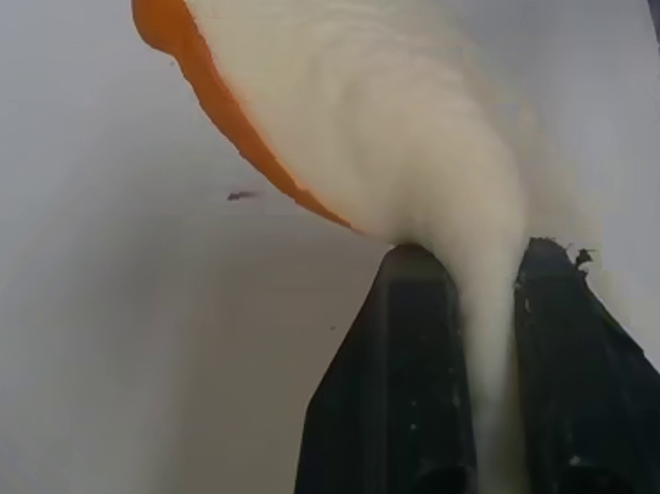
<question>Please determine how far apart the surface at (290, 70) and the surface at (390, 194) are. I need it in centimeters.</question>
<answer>Approx. 2.2 centimeters</answer>
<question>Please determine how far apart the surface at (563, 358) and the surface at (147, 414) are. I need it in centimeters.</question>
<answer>Approx. 10.9 centimeters</answer>
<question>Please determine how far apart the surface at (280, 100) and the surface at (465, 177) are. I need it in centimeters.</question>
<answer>Approx. 2.6 centimeters</answer>
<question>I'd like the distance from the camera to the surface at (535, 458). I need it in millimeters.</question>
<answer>Approx. 62 millimeters</answer>
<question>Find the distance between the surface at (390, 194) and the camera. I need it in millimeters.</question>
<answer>Approx. 86 millimeters</answer>
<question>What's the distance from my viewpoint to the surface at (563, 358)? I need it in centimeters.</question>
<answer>Approx. 6.5 centimeters</answer>
